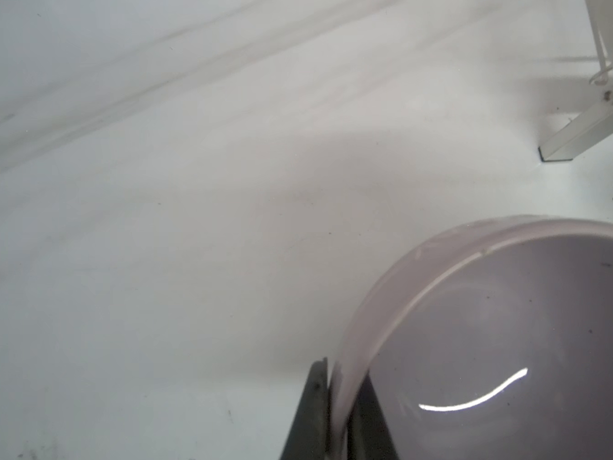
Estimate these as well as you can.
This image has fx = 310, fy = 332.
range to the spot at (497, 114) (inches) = 7.2
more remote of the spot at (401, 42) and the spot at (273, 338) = spot at (401, 42)
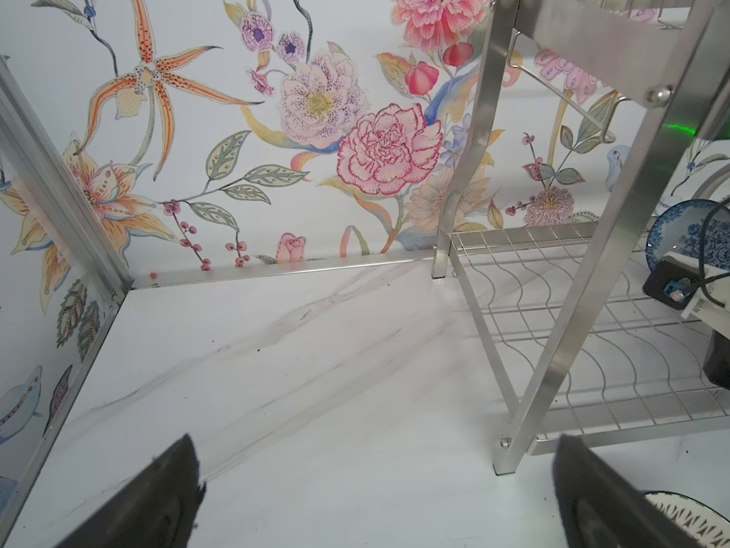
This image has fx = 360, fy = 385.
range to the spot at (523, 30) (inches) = 10.8
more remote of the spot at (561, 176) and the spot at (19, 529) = spot at (561, 176)
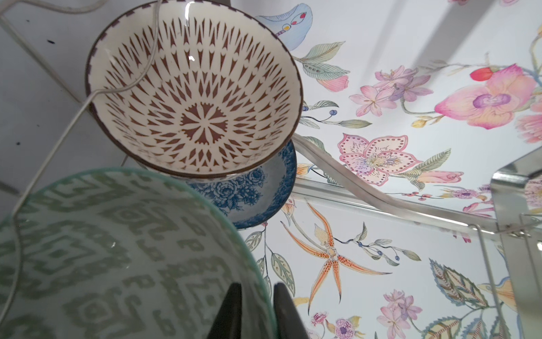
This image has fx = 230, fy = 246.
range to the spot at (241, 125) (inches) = 6.5
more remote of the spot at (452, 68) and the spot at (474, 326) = spot at (474, 326)
